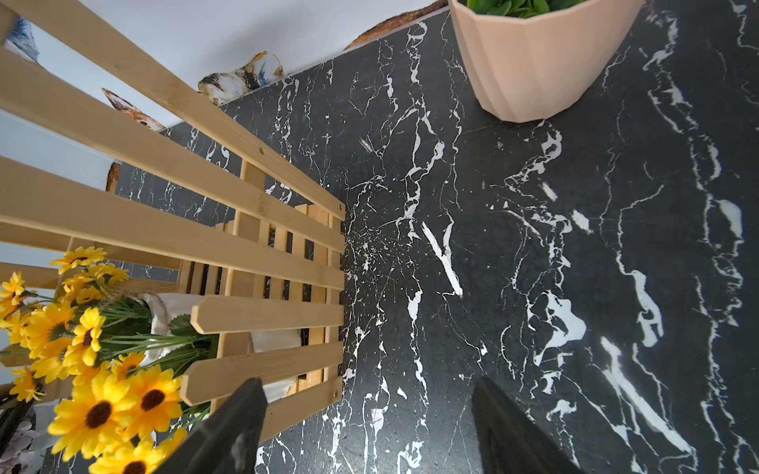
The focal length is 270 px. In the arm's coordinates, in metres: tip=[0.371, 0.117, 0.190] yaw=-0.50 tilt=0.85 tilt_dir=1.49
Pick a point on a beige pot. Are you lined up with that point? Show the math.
Beige pot: pixel (533, 61)
Spot straight below the gripper: (450, 352)
Error right in the image ≈ 0.087 m
Error up in the image ≈ 0.187 m
Image right, in the arm's axes = (cos(yaw), sin(yaw)) = (cos(-0.50), sin(-0.50)) = (0.878, -0.479)
Image up, in the arm's axes = (-sin(yaw), cos(yaw)) = (0.479, 0.878)
Move = error right × image right + error up × image up = 0.087 × (0.878, -0.479) + 0.187 × (0.479, 0.878) = (0.166, 0.123) m
Goal = tip + move = (0.371, 0.117) + (0.166, 0.123) = (0.537, 0.240) m
Distance to move = √(0.166² + 0.123²) = 0.207 m
Lined up (within 0.02 m)? 0.207 ≥ 0.02, so no
